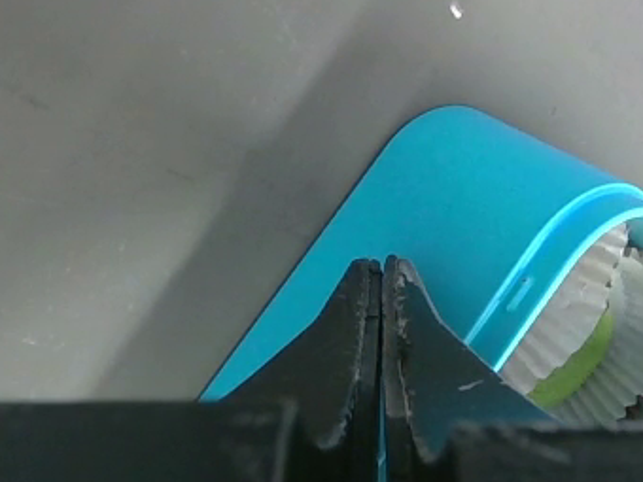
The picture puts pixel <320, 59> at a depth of 16 cm.
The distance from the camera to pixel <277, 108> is 16 cm.
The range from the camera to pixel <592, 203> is 14 cm.
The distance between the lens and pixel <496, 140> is 16 cm.
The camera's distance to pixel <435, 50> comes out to 17 cm.
